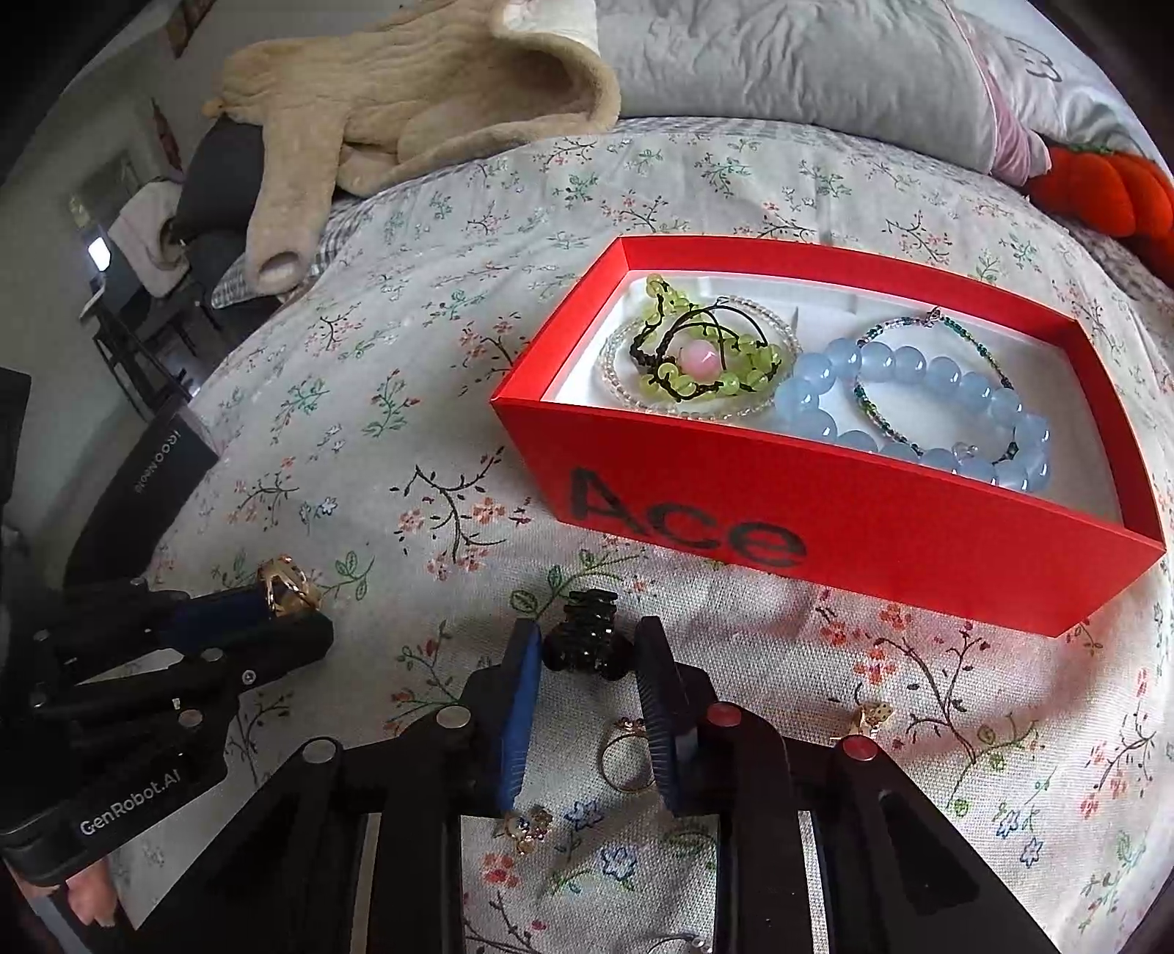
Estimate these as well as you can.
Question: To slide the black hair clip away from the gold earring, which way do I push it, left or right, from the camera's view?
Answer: left

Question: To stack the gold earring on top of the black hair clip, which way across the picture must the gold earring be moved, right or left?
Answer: left

